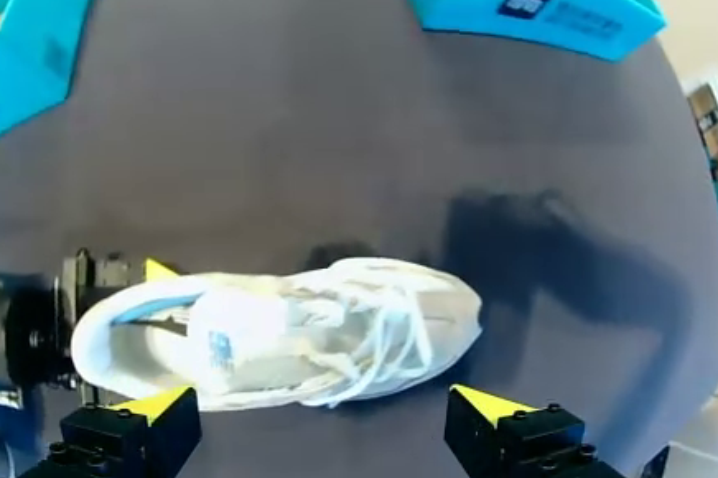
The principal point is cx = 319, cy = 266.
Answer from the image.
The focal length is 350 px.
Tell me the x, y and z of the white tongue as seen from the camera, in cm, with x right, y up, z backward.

(-4.0, -4.0, -18.9)

